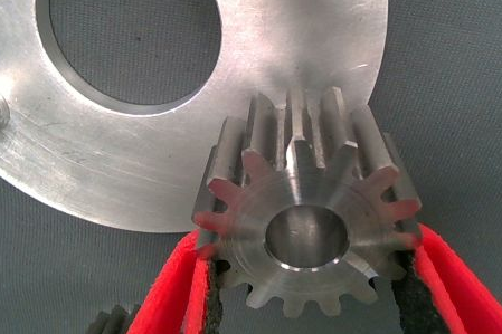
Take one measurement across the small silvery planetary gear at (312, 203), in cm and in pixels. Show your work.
Physical size: about 4.0 cm
Edge pixels: (194, 214), (414, 194)
Size in the image = sqrt((414 - 194)^2 + (214 - 194)^2) = 221 px
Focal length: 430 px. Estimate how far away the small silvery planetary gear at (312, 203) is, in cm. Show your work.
Depth = focal length * physical size / size in the image = 430 * 4.0 / 221 = 7.8 cm
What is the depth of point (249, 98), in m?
0.123
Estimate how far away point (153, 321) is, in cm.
6.8
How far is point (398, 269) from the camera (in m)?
0.082
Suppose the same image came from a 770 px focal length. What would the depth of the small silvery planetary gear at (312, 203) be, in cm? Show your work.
Depth = focal length * physical size / size in the image = 770 * 4.0 / 221 = 13.9 cm
